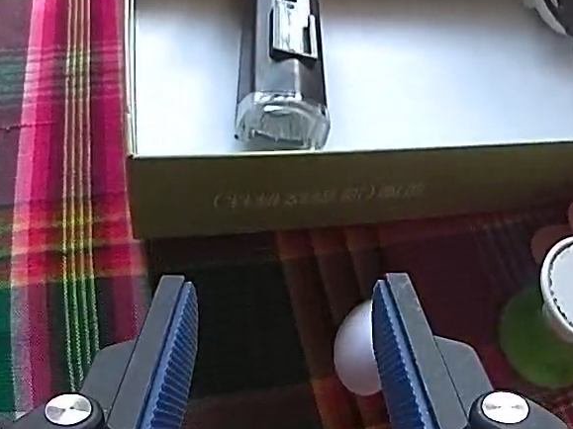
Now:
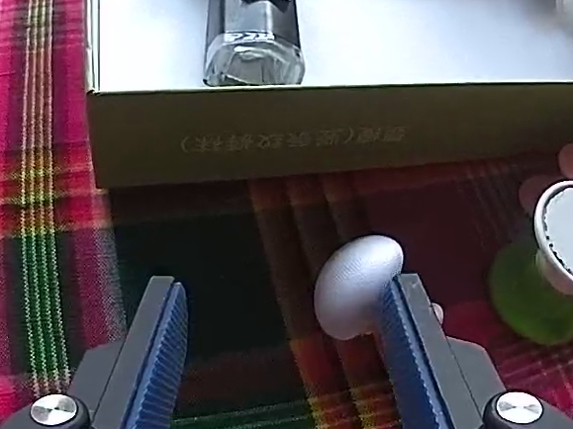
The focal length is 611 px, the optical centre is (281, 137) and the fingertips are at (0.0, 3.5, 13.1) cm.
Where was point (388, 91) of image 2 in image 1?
[408, 154]
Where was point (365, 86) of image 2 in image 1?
[387, 150]
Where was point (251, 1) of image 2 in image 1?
[280, 60]
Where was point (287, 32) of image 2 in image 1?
[314, 90]
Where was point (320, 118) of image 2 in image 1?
[343, 177]
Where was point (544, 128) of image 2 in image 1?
[557, 181]
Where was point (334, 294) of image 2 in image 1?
[353, 344]
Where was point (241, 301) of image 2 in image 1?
[265, 340]
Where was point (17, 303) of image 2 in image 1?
[60, 344]
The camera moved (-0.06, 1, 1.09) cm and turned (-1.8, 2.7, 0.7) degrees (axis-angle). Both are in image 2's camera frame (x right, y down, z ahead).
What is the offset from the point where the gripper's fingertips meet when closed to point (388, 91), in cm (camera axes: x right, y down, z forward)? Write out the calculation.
Same point in image 1: (408, 154)
Lens distortion: small
Without the rotation = (408, 154) rotated by (1.8, -2.7, -0.7) degrees = (378, 133)
Parallax in y = 133 - 91 = 42 px
Pixels from centre = 133 - 137 = -4 px
Depth = (focal length * move down - pixels from centre * move ahead) / parallax = (611 * 1 - (-4) * 1.09) / 42 = (611 - (-4.36)) / 42 = 615.36 / 42 = 14.7 cm
Right of the camera = (x - centre x) * depth / focal length = (388 - 281) * 14.7 / 611 = 2.6 cm
Down from the camera = (y - centre y) * depth / focal length = (91 - 137) * 14.7 / 611 = -1.1 cm
From the fingertips = (right, down, depth) - fingertips = (2.6, -1.1, 14.7) - (0.0, 3.5, 13.1) = (2.6, -4.6, 1.6) cm
Would the fingertips close on that exact spot? no
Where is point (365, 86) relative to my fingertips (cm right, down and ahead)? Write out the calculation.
Same point in image 1: (387, 150)
Lens distortion: small
Without the rotation = (387, 150) rotated by (1.8, -2.7, -0.7) degrees = (358, 130)
Parallax in y = 130 - 86 = 44 px
Pixels from centre = 130 - 137 = -7 px
Depth = (focal length * move down - pixels from centre * move ahead) / parallax = (611 * 1 - (-7) * 1.09) / 44 = (611 - (-7.63)) / 44 = 618.63 / 44 = 14.1 cm
Right of the camera = (x - centre x) * depth / focal length = (365 - 281) * 14.1 / 611 = 1.9 cm
Down from the camera = (y - centre y) * depth / focal length = (86 - 137) * 14.1 / 611 = -1.2 cm
From the fingertips = (right, down, depth) - fingertips = (1.9, -1.2, 14.1) - (0.0, 3.5, 13.1) = (1.9, -4.7, 1.0) cm
Would the fingertips close on that exact spot? no
